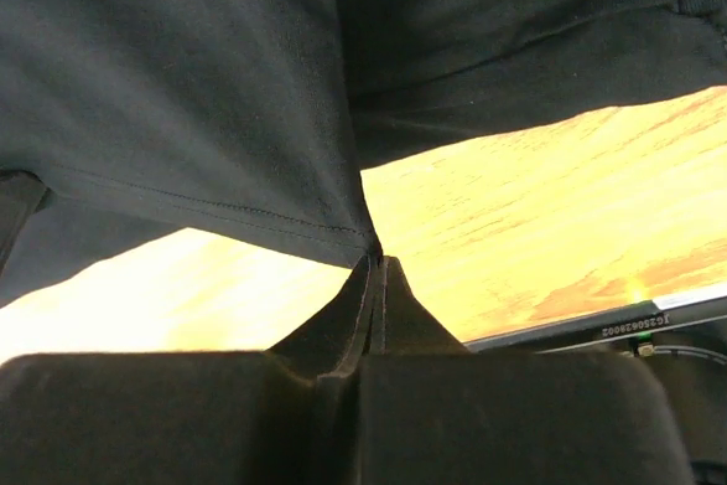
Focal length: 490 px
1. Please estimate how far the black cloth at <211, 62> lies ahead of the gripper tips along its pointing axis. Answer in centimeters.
approximately 7.5 centimeters
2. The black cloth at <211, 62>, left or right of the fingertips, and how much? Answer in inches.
left by 2.5 inches
